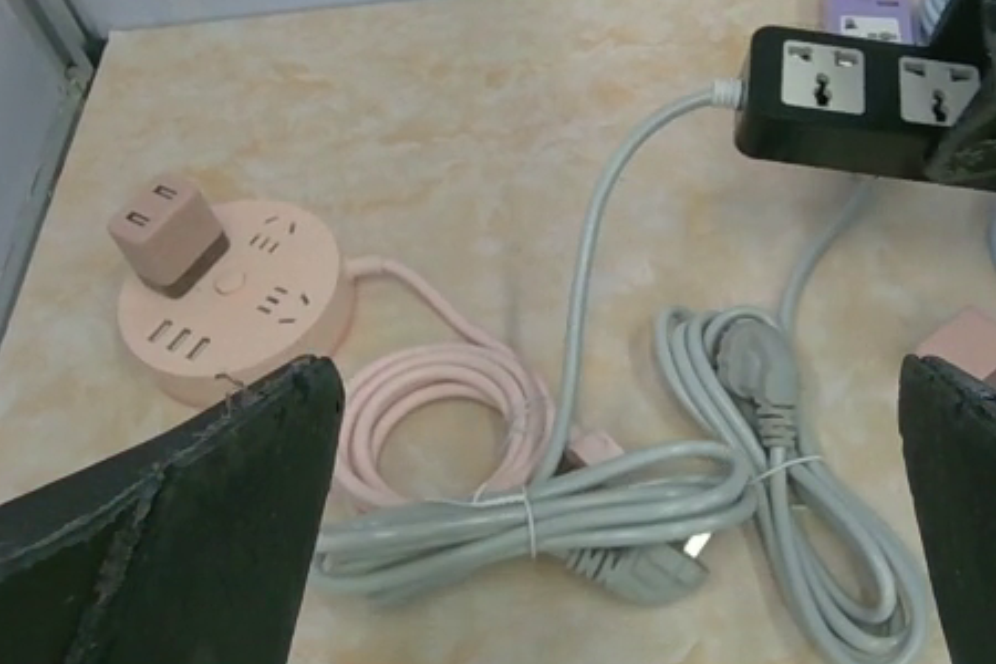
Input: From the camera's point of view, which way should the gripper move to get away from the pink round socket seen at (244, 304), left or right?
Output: right
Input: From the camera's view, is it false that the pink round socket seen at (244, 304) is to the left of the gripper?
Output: no
